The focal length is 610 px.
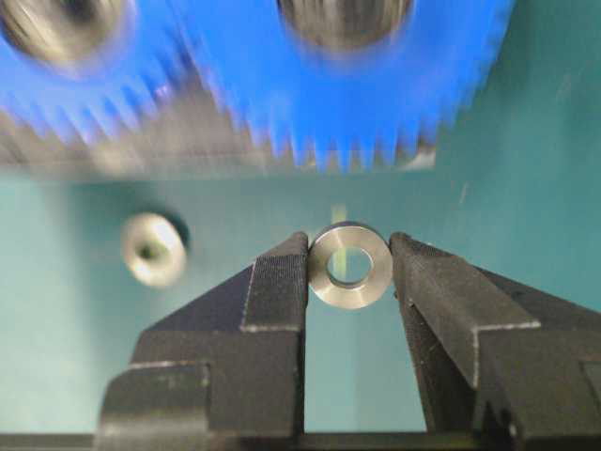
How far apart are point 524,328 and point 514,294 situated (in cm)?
1.5

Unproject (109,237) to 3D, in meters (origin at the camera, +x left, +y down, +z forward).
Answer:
(0.075, 0.001, 0.243)

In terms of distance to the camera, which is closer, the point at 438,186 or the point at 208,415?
the point at 208,415

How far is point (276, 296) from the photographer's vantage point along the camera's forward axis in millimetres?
107

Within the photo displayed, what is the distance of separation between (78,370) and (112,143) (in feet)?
0.356

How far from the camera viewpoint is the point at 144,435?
0.232 feet

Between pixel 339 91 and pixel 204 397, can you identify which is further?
pixel 339 91

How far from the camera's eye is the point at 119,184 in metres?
0.237

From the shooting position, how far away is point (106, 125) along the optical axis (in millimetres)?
167

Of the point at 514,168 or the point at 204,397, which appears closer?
the point at 204,397

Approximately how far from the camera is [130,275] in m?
0.249

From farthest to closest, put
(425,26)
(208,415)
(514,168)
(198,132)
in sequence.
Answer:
(514,168), (198,132), (425,26), (208,415)

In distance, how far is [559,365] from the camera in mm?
82

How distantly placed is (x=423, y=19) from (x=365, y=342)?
0.474 ft

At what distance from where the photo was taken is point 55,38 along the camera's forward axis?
153 millimetres

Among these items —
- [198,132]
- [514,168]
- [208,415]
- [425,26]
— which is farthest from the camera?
[514,168]

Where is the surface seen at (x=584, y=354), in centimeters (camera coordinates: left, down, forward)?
(-4.0, 1.7, 8.5)

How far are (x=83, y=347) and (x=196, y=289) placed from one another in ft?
0.181

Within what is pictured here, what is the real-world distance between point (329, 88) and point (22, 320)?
168 mm

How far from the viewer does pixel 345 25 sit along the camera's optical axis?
0.158 metres

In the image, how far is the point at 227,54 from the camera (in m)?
0.162

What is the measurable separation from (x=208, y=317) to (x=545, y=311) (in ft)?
0.176

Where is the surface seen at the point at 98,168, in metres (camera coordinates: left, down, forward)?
(0.069, -0.023, 0.212)
